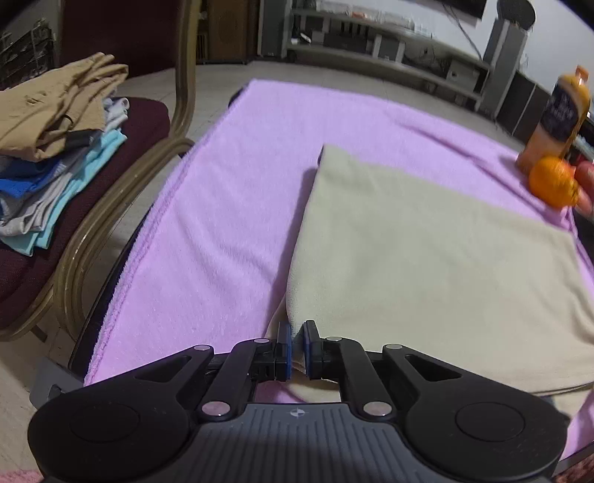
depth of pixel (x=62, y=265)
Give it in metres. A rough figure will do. 0.18 m
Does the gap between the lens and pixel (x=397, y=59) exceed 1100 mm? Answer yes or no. yes
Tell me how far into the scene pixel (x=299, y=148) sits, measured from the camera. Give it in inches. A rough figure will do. 13 in
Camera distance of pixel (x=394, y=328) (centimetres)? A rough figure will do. 18 cm
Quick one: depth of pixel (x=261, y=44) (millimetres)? 1676 mm
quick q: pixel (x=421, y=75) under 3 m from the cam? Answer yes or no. yes
